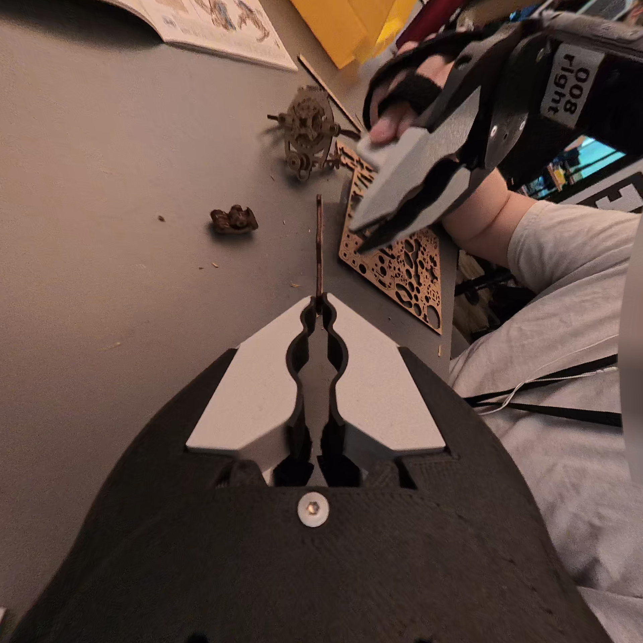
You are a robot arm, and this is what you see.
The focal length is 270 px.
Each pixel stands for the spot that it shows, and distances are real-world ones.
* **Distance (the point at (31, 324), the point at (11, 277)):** 2.1 centimetres.
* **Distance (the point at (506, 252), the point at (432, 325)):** 20.4 centimetres.
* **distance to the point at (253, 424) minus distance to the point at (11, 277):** -4.3 centimetres.
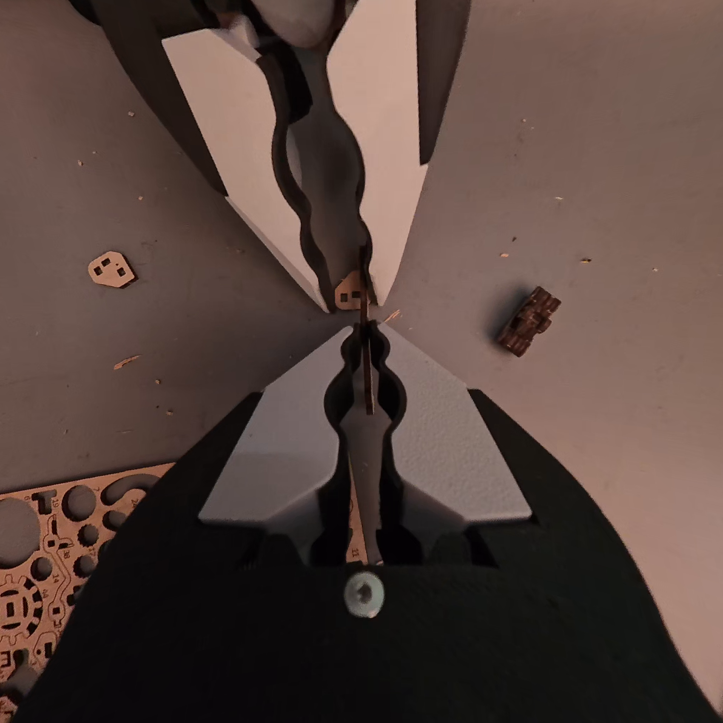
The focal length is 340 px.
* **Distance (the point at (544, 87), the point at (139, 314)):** 23.3 centimetres.
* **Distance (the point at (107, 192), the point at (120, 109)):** 4.5 centimetres.
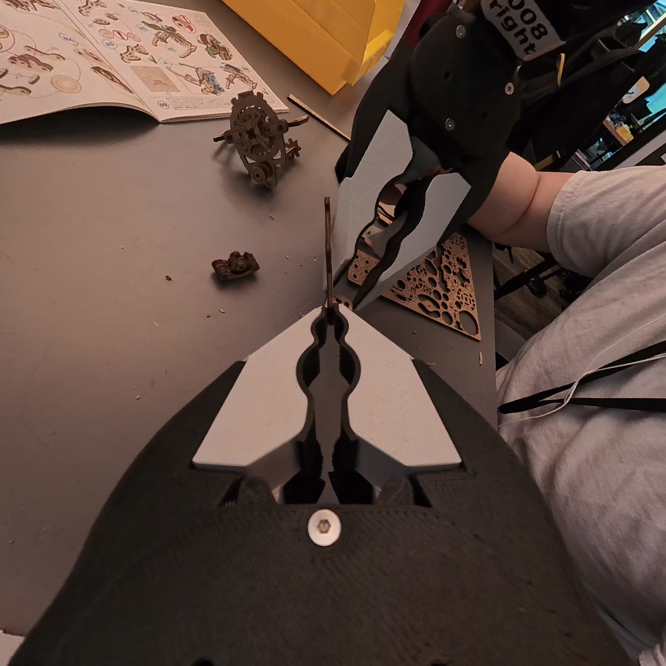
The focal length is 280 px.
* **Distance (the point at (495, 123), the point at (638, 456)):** 28.5 centimetres.
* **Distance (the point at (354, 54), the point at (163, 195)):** 30.9 centimetres.
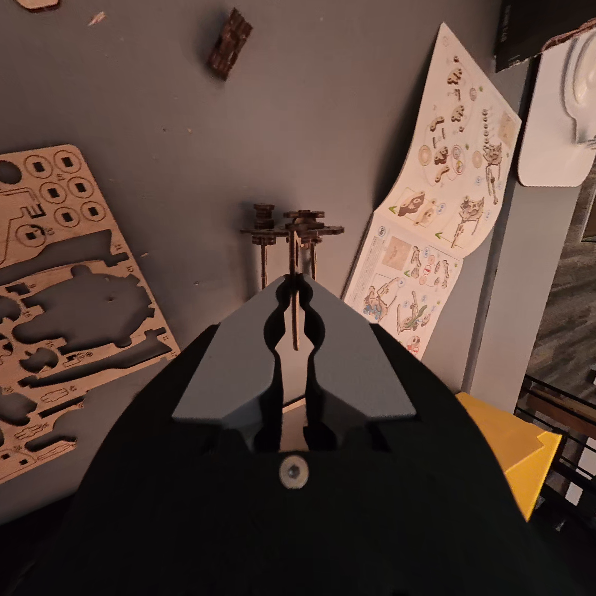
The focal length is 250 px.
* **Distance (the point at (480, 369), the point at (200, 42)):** 47.0 centimetres.
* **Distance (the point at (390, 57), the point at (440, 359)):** 31.3 centimetres.
